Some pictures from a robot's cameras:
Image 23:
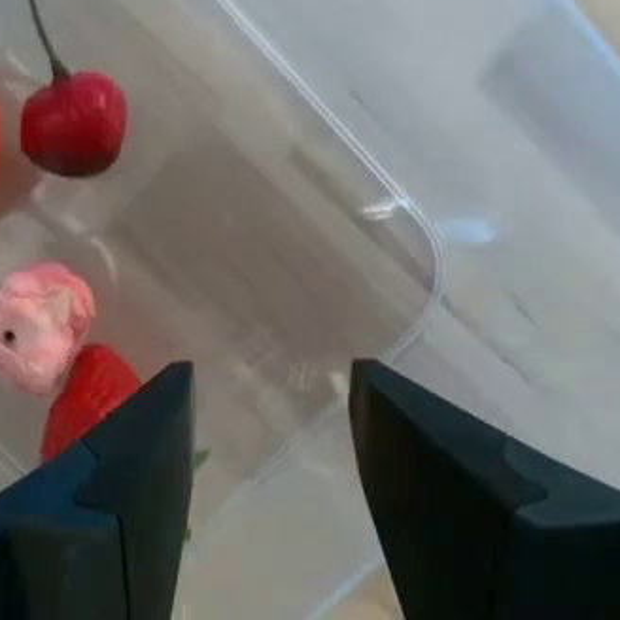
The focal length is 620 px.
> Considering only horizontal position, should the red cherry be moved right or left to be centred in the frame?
Right
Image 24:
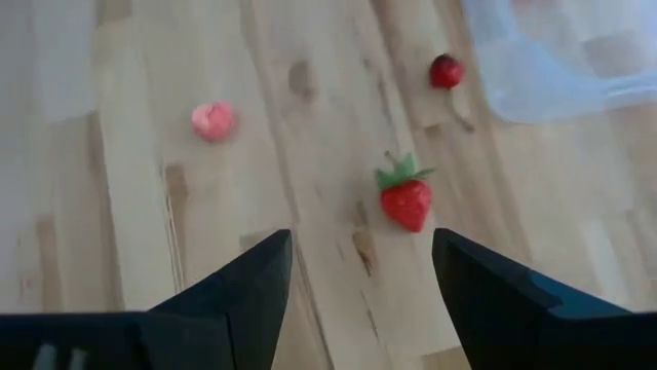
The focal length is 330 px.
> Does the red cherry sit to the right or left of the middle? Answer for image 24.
Right
